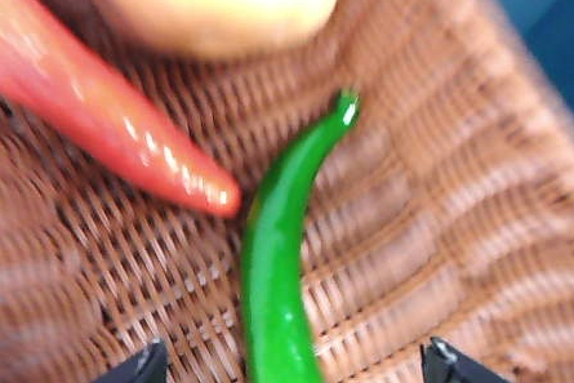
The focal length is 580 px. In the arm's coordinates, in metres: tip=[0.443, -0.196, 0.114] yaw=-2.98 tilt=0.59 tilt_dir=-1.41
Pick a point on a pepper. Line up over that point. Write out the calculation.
Pepper: pixel (290, 375)
Spot straight below the gripper: (298, 366)
Error right in the picture ≈ -0.002 m
Error up in the picture ≈ -0.003 m
Picture right, in the arm's axes = (cos(yaw), sin(yaw)) = (cos(-2.98), sin(-2.98)) = (-0.987, -0.161)
Picture up, in the arm's axes = (-sin(yaw), cos(yaw)) = (0.161, -0.987)
Move = error right × picture right + error up × picture up = -0.002 × (-0.987, -0.161) + (-0.003) × (0.161, -0.987) = (0.001, 0.003) m
New position = tip + move = (0.443, -0.196) + (0.001, 0.003) = (0.444, -0.193) m
Length of the move = √(0.001² + 0.003²) = 0.003 m
Already lined up (within 0.02 m)? 0.003 < 0.02, so yes
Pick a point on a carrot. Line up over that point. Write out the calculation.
Carrot: pixel (70, 74)
Spot straight below the gripper: (298, 366)
Error right in the picture ≈ -0.076 m
Error up in the picture ≈ 0.099 m
Picture right, in the arm's axes = (cos(yaw), sin(yaw)) = (cos(-2.98), sin(-2.98)) = (-0.987, -0.161)
Picture up, in the arm's axes = (-sin(yaw), cos(yaw)) = (0.161, -0.987)
Move = error right × picture right + error up × picture up = -0.076 × (-0.987, -0.161) + 0.099 × (0.161, -0.987) = (0.091, -0.085) m
New position = tip + move = (0.443, -0.196) + (0.091, -0.085) = (0.534, -0.281) m
Length of the move = √(0.091² + (-0.085)²) = 0.125 m
Already lined up (within 0.02 m)? 0.125 ≥ 0.02, so no
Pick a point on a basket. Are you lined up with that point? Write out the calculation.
Basket: pixel (481, 319)
Spot straight below the gripper: (298, 366)
Error right in the picture ≈ 0.073 m
Error up in the picture ≈ 0.019 m
Picture right, in the arm's axes = (cos(yaw), sin(yaw)) = (cos(-2.98), sin(-2.98)) = (-0.987, -0.161)
Picture up, in the arm's axes = (-sin(yaw), cos(yaw)) = (0.161, -0.987)
Move = error right × picture right + error up × picture up = 0.073 × (-0.987, -0.161) + 0.019 × (0.161, -0.987) = (-0.069, -0.031) m
New position = tip + move = (0.443, -0.196) + (-0.069, -0.031) = (0.374, -0.227) m
Length of the move = √((-0.069)² + (-0.031)²) = 0.076 m
Lined up (within 0.02 m)? 0.076 ≥ 0.02, so no
